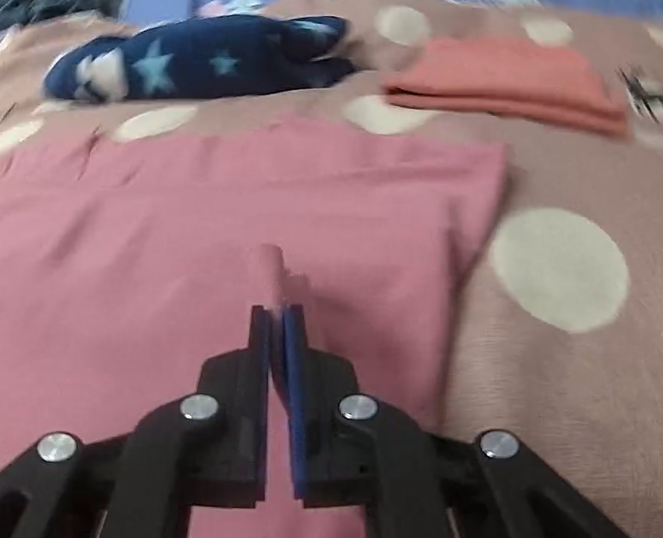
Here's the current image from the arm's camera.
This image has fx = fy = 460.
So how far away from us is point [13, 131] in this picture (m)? 0.407 meters
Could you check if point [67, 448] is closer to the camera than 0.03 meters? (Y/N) N
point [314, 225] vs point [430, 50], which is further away point [430, 50]
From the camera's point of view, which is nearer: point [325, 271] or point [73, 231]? point [325, 271]
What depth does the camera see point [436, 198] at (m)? 0.221 meters
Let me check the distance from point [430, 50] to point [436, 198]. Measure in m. 0.362 meters
